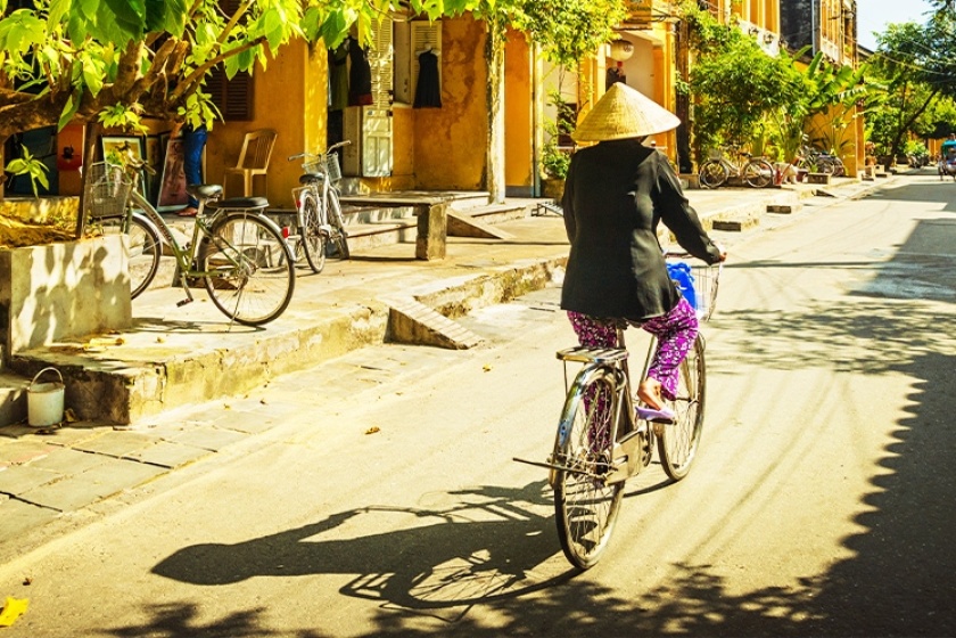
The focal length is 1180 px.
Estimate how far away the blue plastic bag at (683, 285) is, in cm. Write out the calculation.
Edge pixels: (678, 261), (694, 308)
Physical size ≈ 21.0 cm
Size in the image = √((694 - 678)² + (308 - 261)²) = 50 px
Distance = focal length · physical size / size in the image = 1180 · 21.0 / 50 = 495.6 cm
